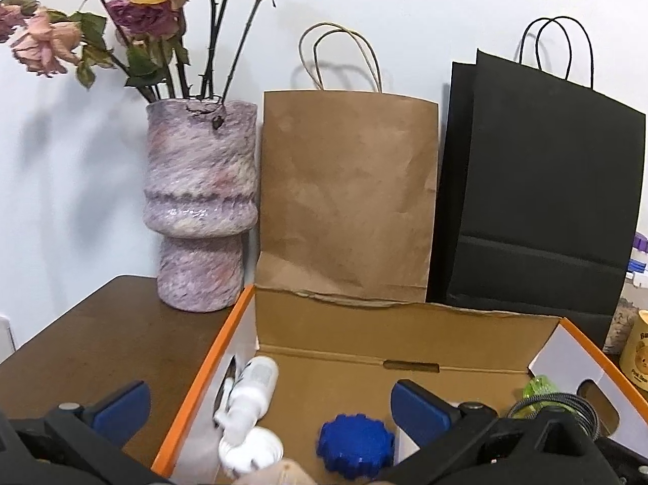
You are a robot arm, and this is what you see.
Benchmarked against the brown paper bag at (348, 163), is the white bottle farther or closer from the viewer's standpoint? closer
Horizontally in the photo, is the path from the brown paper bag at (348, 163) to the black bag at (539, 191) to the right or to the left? right
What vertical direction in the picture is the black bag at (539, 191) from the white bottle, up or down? up
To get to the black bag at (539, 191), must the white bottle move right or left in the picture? right
